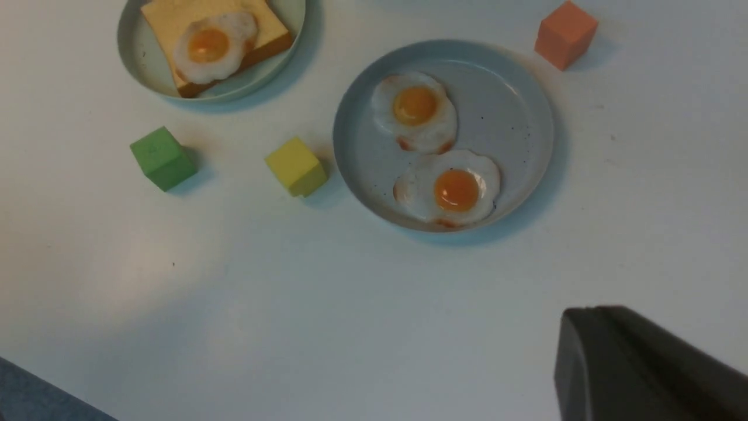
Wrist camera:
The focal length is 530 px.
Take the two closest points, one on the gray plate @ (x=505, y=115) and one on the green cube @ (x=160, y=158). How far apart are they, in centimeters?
12.3 cm.

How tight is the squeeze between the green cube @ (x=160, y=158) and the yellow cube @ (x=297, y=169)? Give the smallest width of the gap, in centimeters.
7.1 cm.

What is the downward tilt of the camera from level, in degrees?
68°.

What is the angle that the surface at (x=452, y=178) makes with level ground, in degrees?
9°.

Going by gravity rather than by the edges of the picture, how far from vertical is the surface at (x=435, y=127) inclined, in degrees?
89°.

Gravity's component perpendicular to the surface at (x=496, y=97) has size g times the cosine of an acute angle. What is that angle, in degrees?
2°.

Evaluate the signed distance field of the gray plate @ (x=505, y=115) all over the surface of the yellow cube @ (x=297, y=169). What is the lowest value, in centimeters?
1.4 cm.

